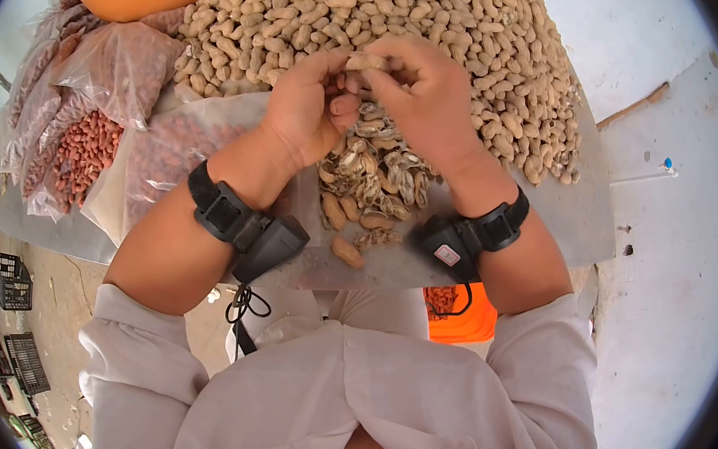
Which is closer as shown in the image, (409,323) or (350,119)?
(350,119)

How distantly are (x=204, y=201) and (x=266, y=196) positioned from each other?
0.171 ft

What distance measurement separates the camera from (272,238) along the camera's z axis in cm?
19.9

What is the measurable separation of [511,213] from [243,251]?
0.741ft

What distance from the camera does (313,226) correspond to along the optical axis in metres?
0.24

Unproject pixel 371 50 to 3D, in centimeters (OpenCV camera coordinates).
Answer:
(1.1, -13.6, 17.5)

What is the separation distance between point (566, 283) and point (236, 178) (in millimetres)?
323

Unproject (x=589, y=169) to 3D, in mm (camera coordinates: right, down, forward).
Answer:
(431, -93, 340)

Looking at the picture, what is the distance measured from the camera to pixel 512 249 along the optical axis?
206 mm

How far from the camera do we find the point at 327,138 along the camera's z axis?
0.22 meters

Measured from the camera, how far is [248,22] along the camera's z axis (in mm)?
212

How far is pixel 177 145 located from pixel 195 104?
50 mm

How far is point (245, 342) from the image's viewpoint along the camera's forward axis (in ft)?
1.46

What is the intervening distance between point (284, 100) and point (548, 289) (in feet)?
0.93

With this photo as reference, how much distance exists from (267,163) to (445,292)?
100.5 centimetres

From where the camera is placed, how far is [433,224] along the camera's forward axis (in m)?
0.23

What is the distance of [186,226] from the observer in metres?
0.17

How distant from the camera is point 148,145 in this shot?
21.5 centimetres

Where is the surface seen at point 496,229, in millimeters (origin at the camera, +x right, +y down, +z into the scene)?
(117, 6, 204)
